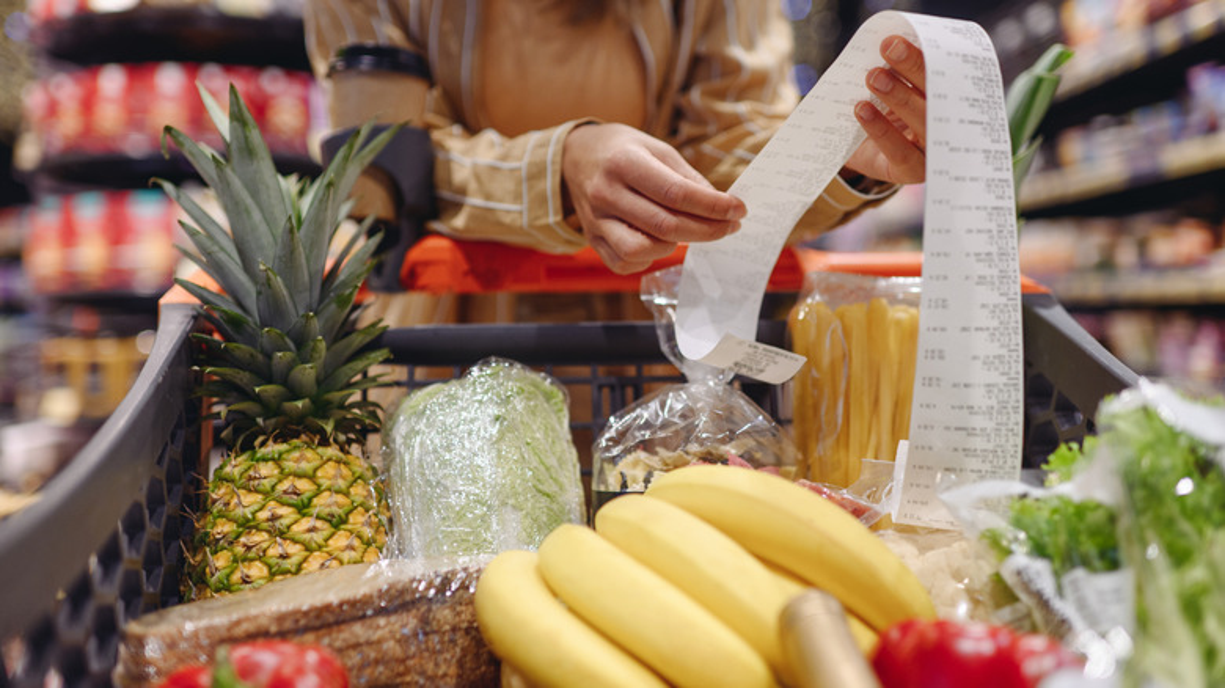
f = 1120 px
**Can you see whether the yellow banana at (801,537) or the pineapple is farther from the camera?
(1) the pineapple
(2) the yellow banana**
1

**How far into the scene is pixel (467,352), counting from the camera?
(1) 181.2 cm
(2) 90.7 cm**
2

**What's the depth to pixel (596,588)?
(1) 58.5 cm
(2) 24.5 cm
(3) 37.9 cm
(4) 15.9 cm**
1

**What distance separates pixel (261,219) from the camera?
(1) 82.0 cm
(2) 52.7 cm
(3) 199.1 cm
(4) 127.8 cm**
1

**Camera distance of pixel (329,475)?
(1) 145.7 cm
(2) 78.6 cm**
2

